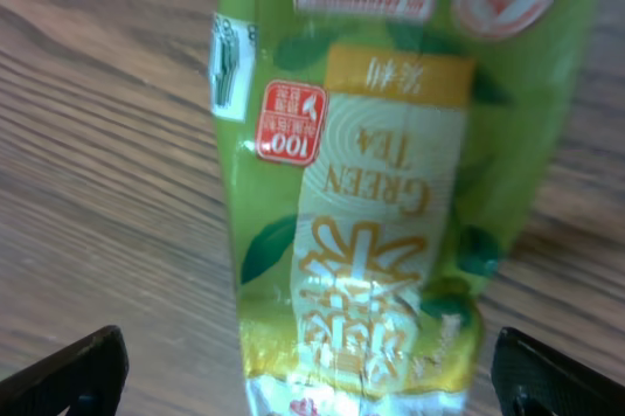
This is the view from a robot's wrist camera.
[request] Where does the packet sit, left or right, with respect to the gripper?
[A] right [B] left
[reply] [A]
[request] how far up or down should you move the gripper, in its own frame, to line up on the packet?
[A] down by 0.060 m [B] up by 0.060 m
[reply] [B]
